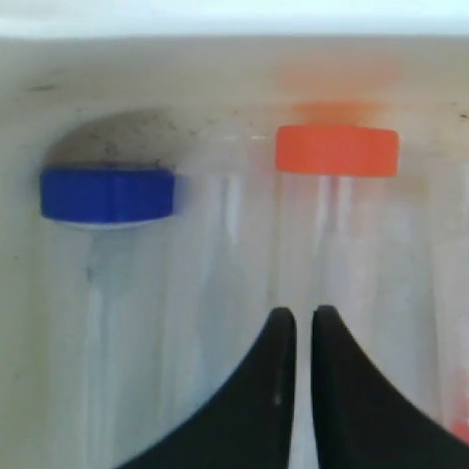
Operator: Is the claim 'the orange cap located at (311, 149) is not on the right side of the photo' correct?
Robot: no
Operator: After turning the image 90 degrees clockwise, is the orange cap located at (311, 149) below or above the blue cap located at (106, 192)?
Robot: below
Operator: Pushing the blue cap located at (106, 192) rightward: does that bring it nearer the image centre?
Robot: yes
